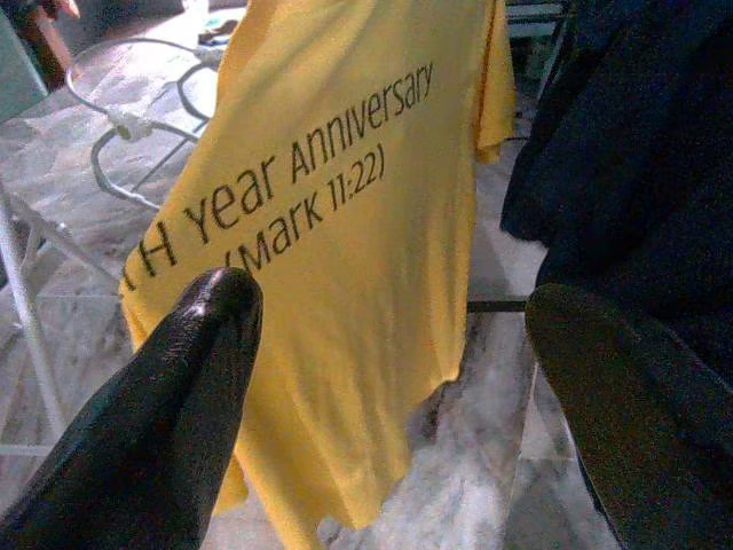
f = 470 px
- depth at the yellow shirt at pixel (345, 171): 300 mm
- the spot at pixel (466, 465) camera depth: 771 mm
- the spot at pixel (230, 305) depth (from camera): 82 mm
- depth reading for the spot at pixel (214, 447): 75 mm
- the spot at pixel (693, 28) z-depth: 237 mm
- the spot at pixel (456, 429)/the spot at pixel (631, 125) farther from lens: the spot at pixel (456, 429)
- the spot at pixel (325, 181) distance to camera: 289 mm
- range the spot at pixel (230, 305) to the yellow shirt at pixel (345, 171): 229 mm
